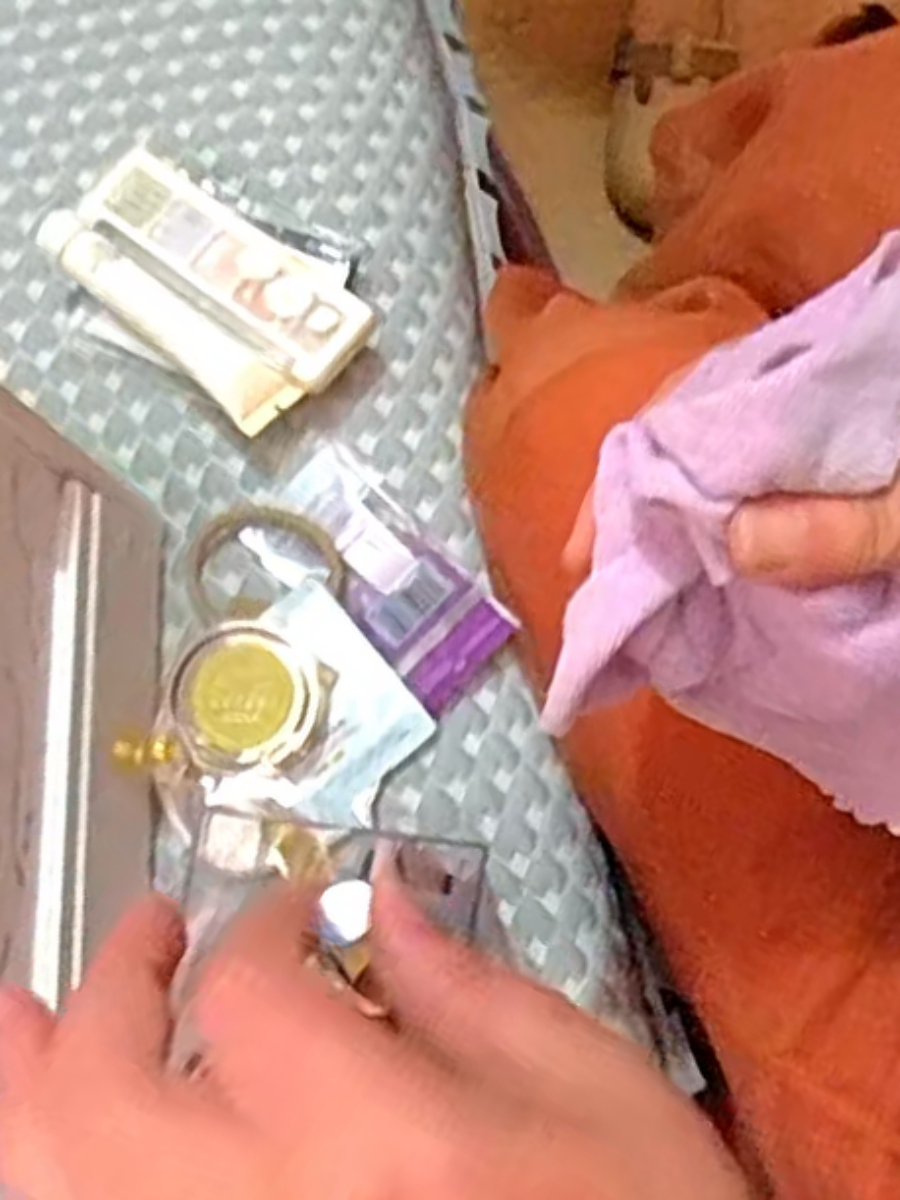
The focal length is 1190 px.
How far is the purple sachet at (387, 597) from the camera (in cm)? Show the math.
Edges: (300, 467), (479, 678)
Actual size ≈ 9.7 cm
Apparent size = √((479 − 300)² + (678 − 467)²) = 277 px
Distance = focal length × actual size ÷ apparent size = 1190 × 9.7 ÷ 277 = 41.7 cm
